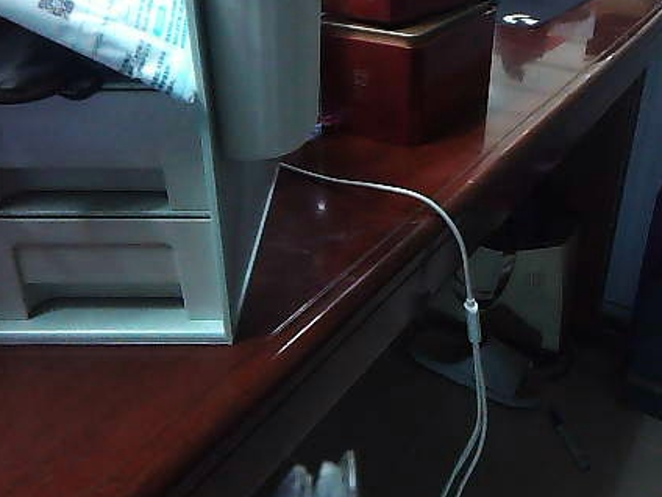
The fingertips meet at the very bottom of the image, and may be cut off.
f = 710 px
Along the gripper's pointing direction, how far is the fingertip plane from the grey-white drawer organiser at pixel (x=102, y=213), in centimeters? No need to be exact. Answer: About 21 cm
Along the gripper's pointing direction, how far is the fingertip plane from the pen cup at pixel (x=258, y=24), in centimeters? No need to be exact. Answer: About 22 cm
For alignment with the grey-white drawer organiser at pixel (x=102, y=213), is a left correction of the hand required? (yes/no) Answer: Yes
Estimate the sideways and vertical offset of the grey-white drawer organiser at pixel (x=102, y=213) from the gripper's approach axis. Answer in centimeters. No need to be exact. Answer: Left by 12 cm and down by 9 cm
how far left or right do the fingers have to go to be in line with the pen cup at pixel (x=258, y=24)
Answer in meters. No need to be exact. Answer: Left by 0.04 m
